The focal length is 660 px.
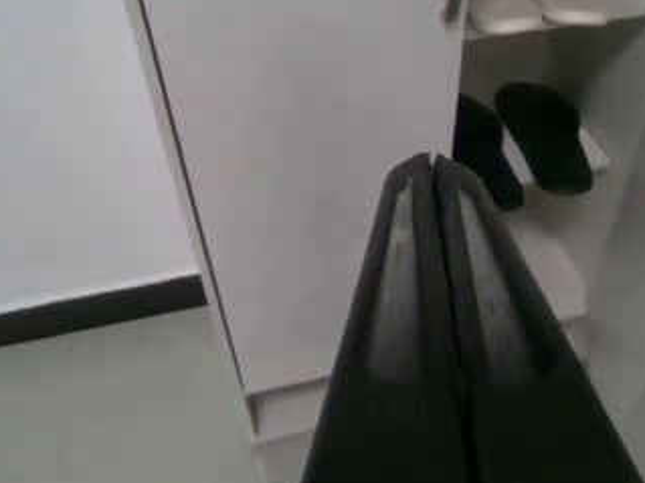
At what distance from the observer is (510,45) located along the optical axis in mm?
754

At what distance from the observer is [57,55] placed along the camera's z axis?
2.180ft

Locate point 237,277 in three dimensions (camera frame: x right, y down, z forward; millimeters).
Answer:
(-71, 30, 576)

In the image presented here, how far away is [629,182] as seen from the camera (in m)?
0.642

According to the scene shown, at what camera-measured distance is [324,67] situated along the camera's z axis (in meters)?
0.447

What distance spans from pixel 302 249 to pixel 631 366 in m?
0.448

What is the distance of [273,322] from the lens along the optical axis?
2.085 feet

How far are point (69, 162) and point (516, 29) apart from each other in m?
0.505

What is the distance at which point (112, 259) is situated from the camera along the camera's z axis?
2.880 ft

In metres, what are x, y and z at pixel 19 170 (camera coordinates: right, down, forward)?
(-0.330, -0.079, 0.753)

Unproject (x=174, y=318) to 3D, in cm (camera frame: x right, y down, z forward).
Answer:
(-20.1, 10.5, 94.5)

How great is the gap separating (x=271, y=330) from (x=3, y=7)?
387 millimetres

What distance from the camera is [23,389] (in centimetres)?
89.3

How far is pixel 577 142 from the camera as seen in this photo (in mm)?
693

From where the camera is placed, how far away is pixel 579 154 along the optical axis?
68.1cm

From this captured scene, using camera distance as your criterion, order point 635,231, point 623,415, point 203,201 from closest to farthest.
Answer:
point 203,201
point 635,231
point 623,415

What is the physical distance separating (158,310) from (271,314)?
0.366 metres

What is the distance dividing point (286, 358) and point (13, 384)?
1.378 feet

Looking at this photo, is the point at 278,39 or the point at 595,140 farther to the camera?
the point at 595,140

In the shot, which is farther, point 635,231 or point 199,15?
point 635,231

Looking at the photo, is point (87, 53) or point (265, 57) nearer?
point (265, 57)

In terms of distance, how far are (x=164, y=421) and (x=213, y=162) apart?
482mm

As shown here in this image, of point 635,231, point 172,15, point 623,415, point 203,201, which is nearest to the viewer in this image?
point 172,15
